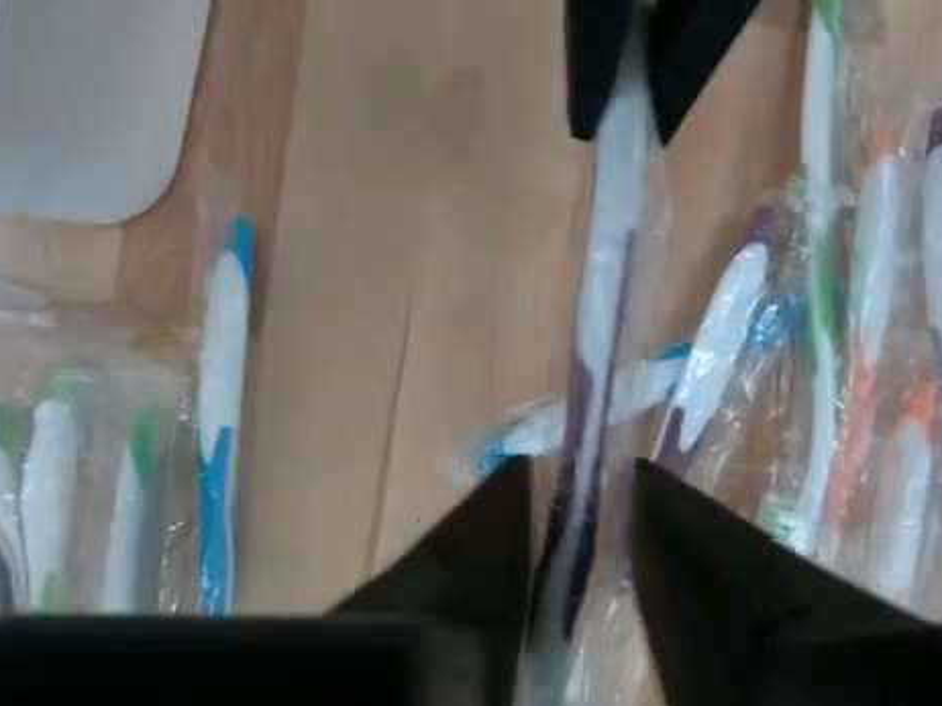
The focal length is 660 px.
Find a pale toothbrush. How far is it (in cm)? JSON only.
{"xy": [49, 488], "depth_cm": 19.1}
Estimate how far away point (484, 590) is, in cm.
6.3
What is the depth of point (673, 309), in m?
0.198
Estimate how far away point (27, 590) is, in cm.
19.1
